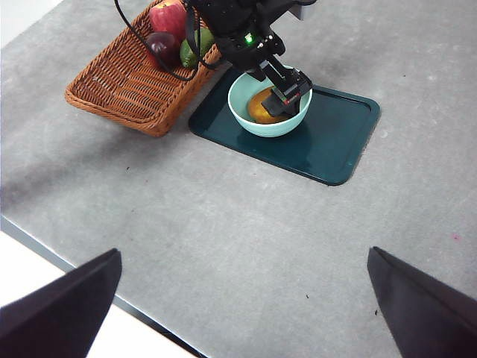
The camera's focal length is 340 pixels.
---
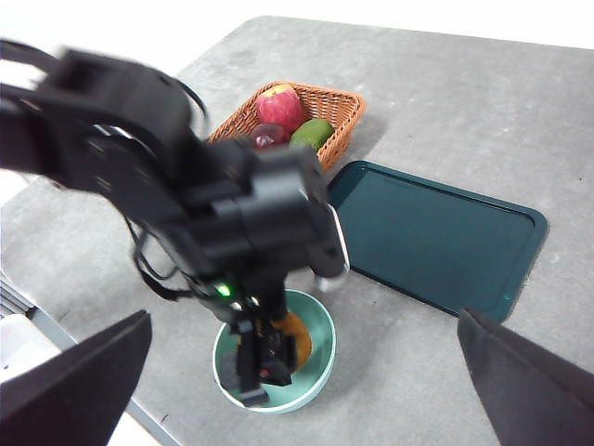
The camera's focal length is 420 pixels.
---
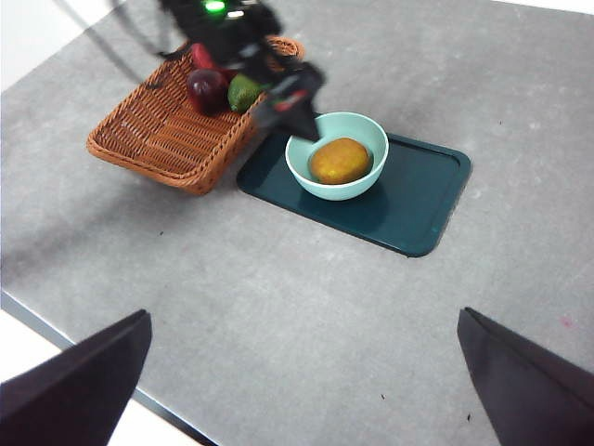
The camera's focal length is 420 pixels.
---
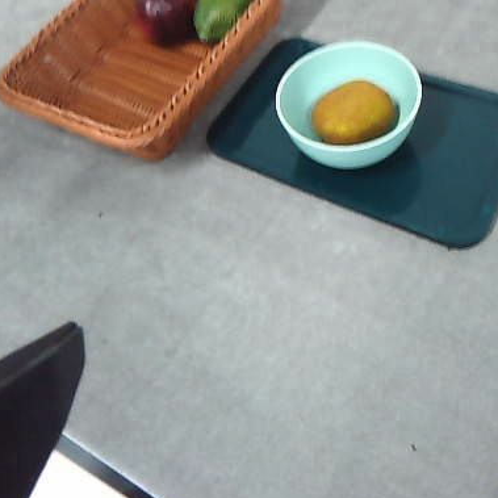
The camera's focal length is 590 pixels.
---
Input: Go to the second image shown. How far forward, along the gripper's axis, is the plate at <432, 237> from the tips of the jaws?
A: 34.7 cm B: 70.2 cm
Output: A
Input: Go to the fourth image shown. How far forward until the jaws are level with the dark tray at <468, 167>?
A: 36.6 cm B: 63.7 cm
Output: A
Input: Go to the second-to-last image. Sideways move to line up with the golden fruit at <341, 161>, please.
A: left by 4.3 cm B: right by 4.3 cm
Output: B
